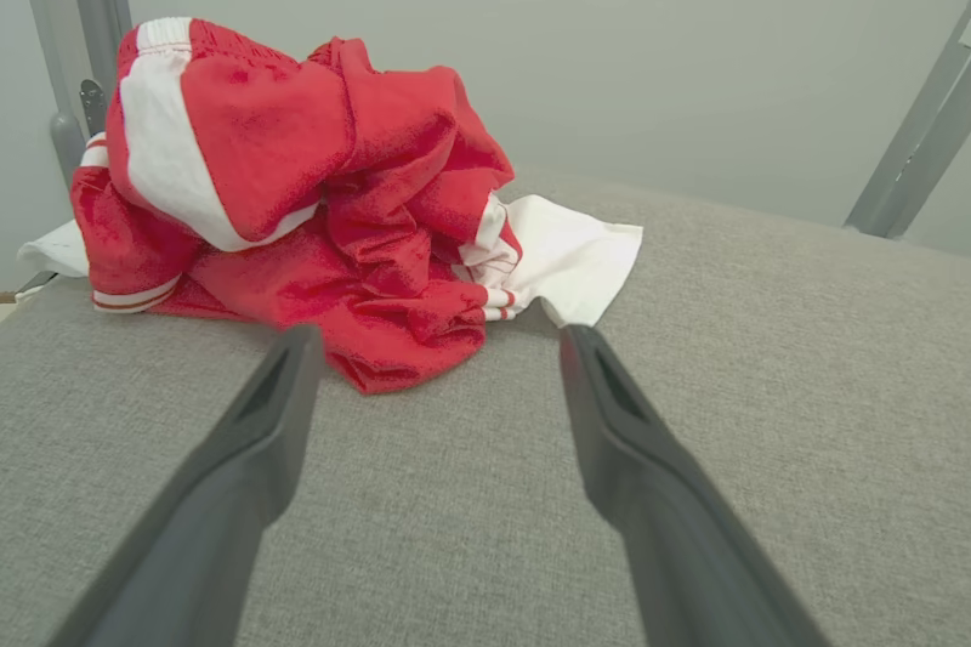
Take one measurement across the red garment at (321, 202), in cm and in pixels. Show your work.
Real span: about 18.9 cm
Edges: (106, 135), (514, 264)
Apparent span = sqrt((514 - 106)^2 + (264 - 135)^2) = 428 px
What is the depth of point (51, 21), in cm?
67.8
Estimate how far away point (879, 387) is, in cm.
28.0
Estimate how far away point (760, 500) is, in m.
0.227
